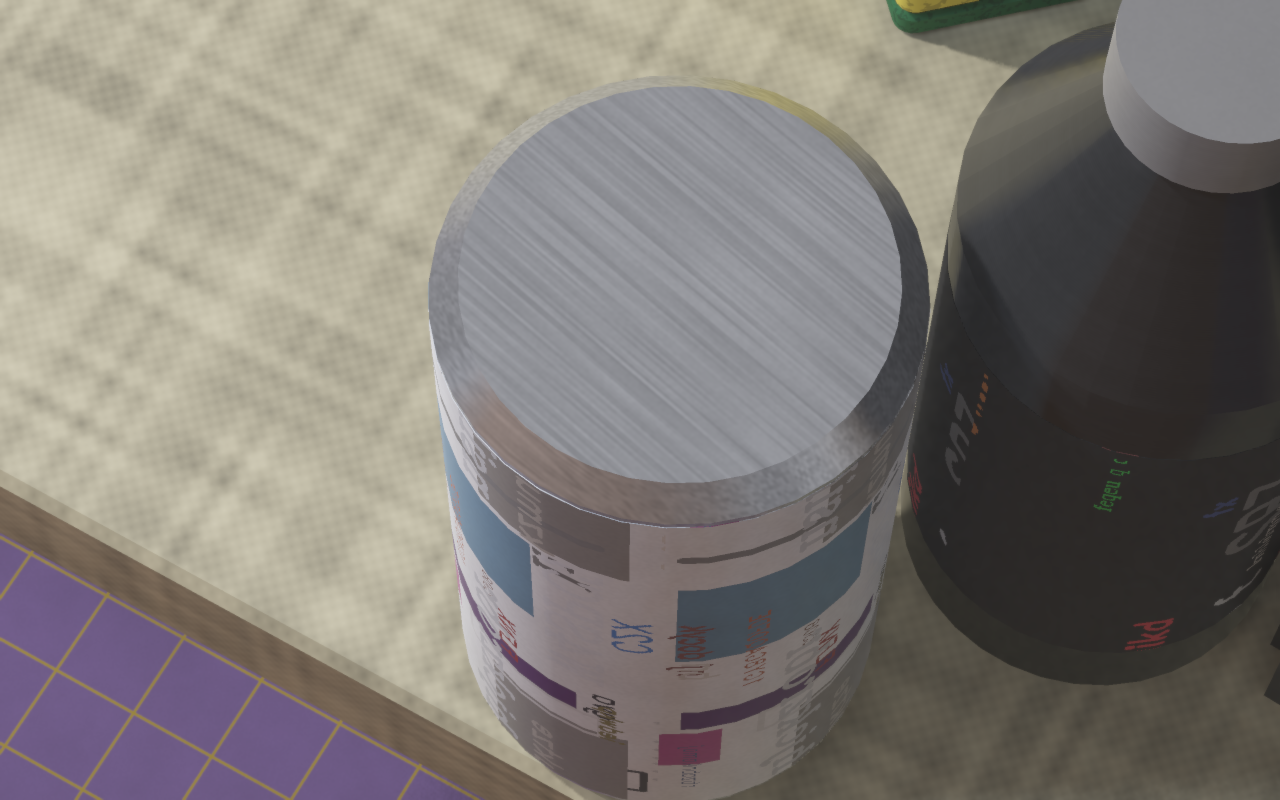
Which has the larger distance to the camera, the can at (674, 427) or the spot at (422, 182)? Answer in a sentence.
That's the spot at (422, 182).
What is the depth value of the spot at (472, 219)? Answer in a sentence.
I'd say 0.461 m.
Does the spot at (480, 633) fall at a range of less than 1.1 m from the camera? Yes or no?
Yes
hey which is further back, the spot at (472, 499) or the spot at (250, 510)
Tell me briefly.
The spot at (250, 510), I'd say.
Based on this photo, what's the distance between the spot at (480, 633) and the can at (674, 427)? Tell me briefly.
Just about 0.091 m.
